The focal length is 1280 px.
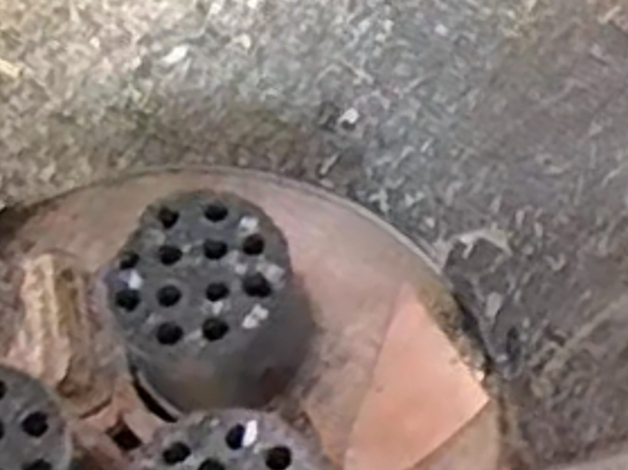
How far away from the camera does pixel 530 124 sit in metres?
1.037

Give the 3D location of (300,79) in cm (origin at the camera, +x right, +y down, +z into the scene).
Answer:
(-0.9, -11.7, 96.4)

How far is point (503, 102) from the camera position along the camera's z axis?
1011 mm

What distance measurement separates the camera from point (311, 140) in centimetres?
101.7

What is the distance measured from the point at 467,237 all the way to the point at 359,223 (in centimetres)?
39.0

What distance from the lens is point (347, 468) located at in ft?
2.245

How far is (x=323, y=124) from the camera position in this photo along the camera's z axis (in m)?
1.006

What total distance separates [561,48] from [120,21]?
13.17 inches

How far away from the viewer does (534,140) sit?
1.052 meters

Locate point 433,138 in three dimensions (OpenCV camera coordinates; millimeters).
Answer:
(98, -79, 1035)

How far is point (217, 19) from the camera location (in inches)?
35.48

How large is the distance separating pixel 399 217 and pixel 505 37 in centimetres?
20.8

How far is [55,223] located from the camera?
79.1 centimetres

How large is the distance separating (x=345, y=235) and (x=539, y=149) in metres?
0.350

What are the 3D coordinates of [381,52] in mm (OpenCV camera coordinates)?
(51, -136, 953)

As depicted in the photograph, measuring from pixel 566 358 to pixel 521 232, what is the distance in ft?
0.777

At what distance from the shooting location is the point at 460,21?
94.0 cm
